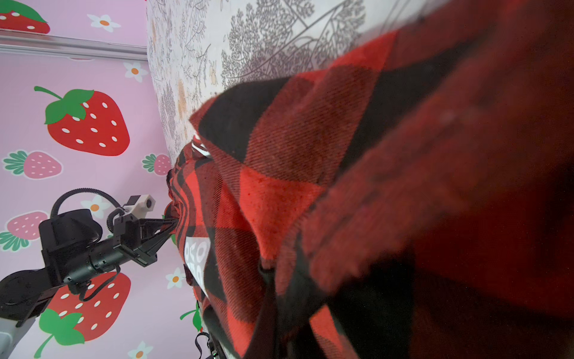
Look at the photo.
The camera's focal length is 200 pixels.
### distance from camera to the spot at [110, 129] (centimetres)? No need to be exact. Digits only.
59

### How much distance separates the camera from the spot at [198, 335] (centimetres)? No need to be exact. Digits only.
66

### Which of the spot at [200, 199] and the spot at [72, 16] is at the greater distance from the camera?
spot at [72, 16]

